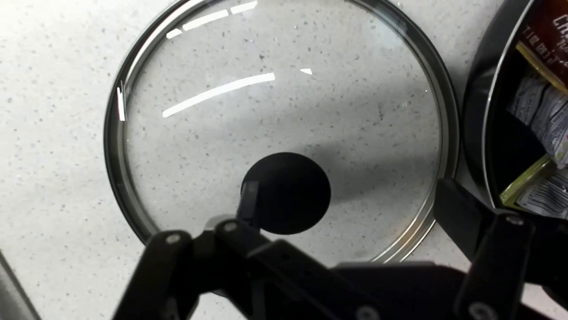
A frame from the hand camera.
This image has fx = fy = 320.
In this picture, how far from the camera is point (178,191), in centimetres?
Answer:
27.7 centimetres
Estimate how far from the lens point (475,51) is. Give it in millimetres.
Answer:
246 millimetres
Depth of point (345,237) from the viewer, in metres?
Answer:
0.296 metres
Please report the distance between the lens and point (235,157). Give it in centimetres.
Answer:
26.8 centimetres
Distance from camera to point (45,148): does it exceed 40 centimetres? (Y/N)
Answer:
N
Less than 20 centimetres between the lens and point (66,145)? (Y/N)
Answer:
N
